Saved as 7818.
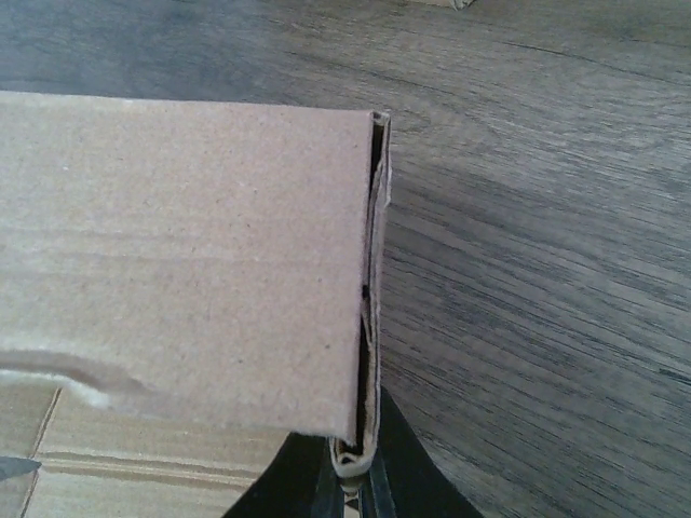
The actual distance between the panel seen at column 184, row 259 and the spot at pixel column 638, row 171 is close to 185 millimeters.
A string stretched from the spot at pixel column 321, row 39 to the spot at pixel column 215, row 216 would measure 241 millimeters.
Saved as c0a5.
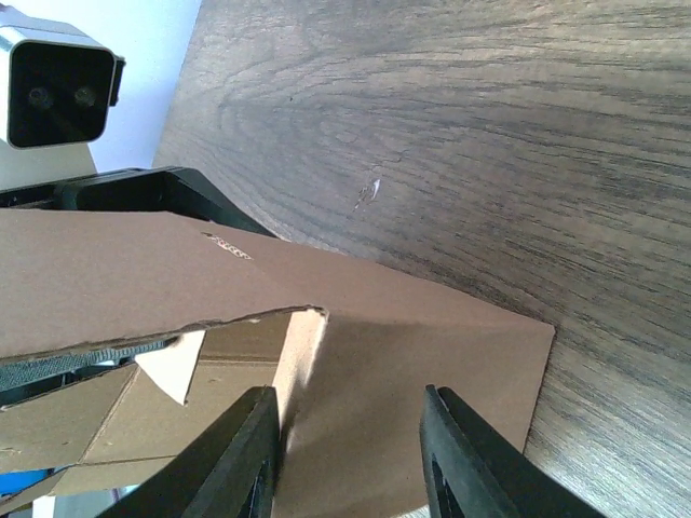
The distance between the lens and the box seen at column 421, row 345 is 102 millimeters.
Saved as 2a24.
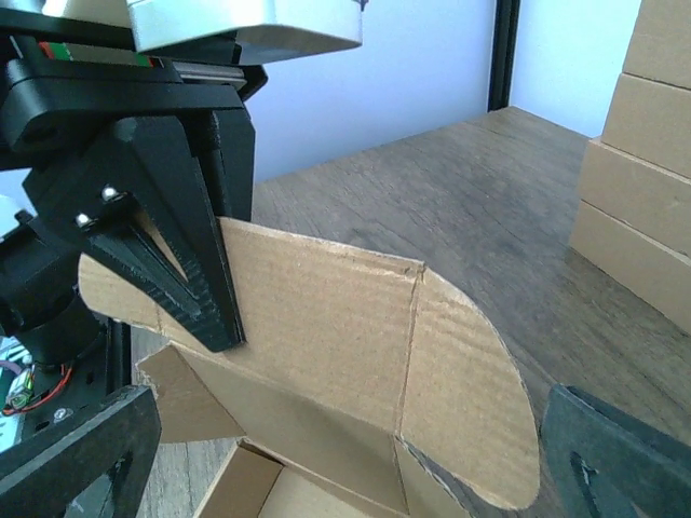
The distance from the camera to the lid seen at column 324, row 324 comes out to 129 millimeters.
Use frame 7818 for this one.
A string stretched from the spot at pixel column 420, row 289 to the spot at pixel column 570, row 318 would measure 55 millimeters.
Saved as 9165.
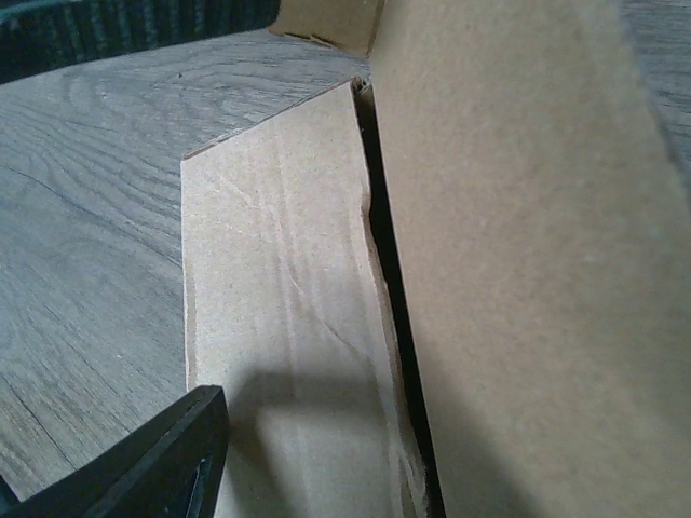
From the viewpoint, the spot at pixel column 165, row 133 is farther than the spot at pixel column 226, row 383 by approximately 199 millimeters.
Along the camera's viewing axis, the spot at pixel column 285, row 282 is 98 millimeters out.
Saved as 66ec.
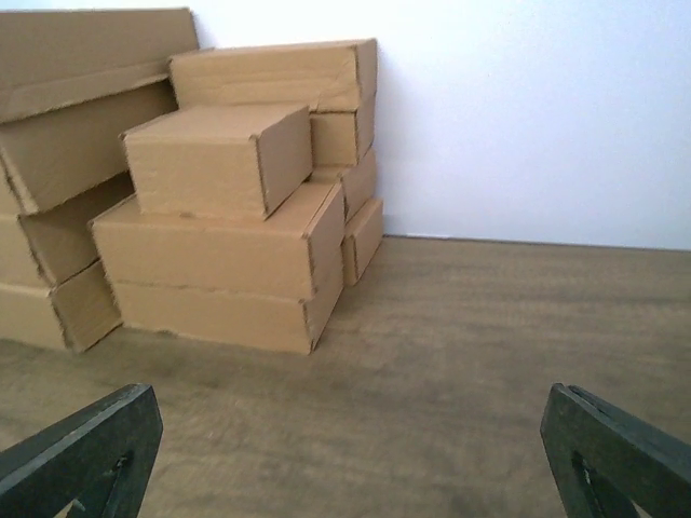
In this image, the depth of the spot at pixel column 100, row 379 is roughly 325 millimeters.
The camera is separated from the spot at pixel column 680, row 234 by 462 millimeters.
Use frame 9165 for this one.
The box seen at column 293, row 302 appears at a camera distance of 96 millimeters.
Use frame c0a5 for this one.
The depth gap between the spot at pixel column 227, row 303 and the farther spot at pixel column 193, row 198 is 136 millimeters.
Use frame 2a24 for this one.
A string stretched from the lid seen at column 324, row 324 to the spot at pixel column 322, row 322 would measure 1 millimeter.
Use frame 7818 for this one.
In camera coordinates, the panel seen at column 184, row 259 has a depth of 60 millimeters.
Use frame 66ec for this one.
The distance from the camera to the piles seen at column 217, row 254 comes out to 310 millimeters.
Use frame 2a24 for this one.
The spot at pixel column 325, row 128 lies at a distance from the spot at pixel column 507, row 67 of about 374 millimeters.
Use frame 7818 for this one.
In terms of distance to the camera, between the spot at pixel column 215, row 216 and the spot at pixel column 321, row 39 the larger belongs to the spot at pixel column 321, row 39.
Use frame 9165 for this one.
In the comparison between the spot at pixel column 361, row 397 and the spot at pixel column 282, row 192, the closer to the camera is the spot at pixel column 361, row 397.
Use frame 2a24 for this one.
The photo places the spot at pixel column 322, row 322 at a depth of 129 millimeters.
